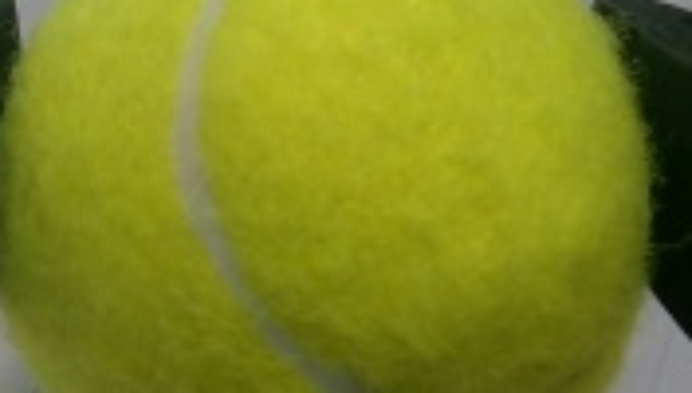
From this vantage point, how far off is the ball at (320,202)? ~7.1 cm.
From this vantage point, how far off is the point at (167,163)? ~7.2 cm.
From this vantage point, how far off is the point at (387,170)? ~7.2 cm.
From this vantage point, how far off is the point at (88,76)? ~7.8 cm.
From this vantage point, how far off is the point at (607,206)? ~8.1 cm.
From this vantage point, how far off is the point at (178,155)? ~7.2 cm.
